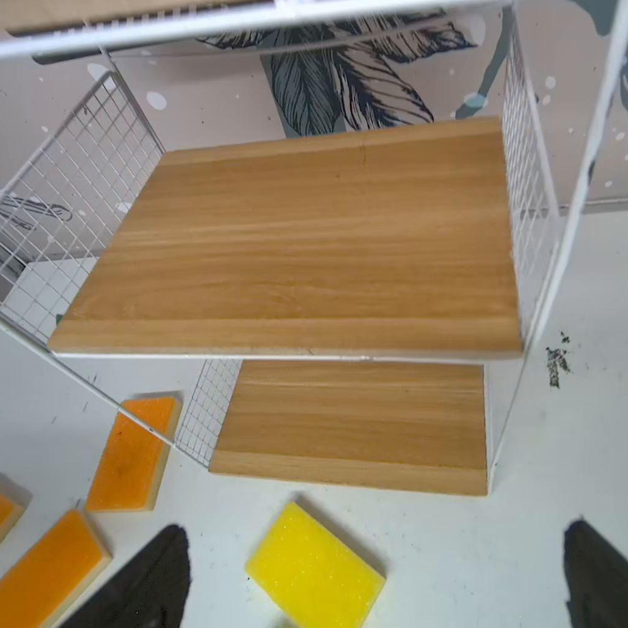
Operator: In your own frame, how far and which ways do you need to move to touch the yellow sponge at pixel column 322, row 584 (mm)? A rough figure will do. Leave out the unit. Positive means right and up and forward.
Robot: (-45, -284, 162)
